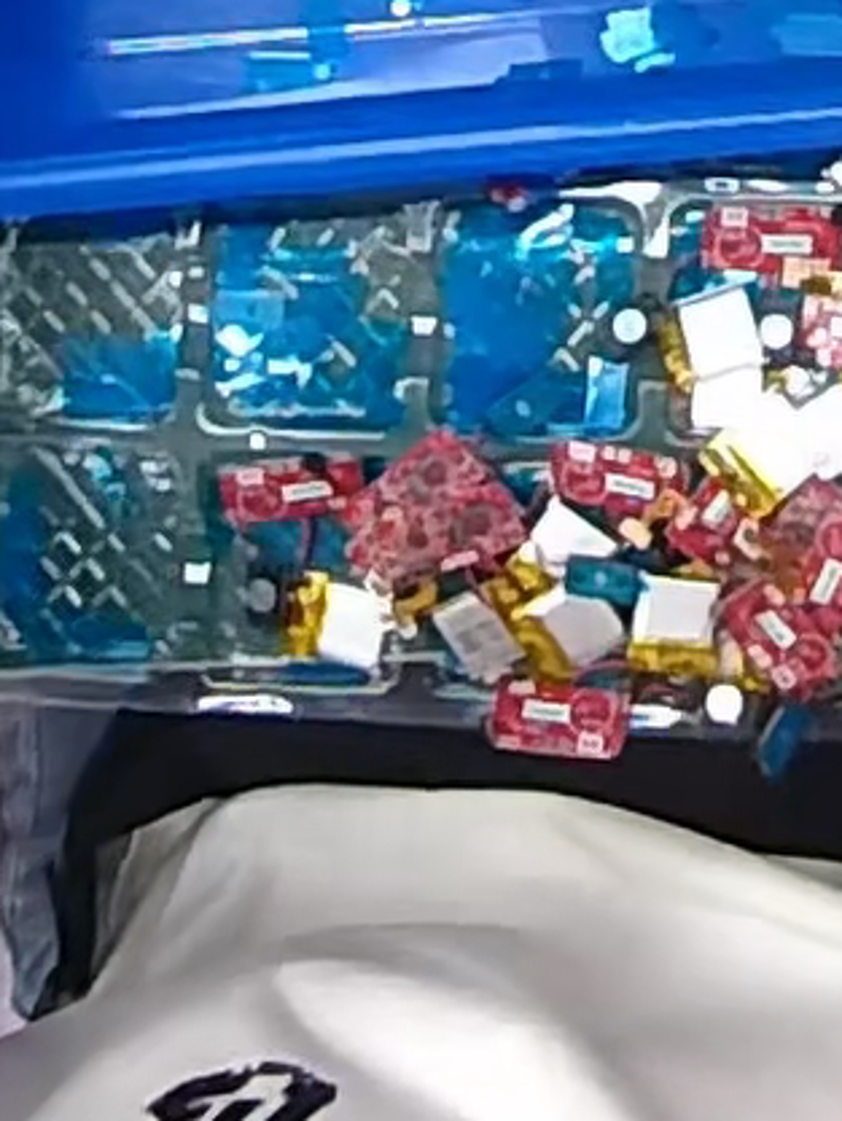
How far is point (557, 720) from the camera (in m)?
0.350
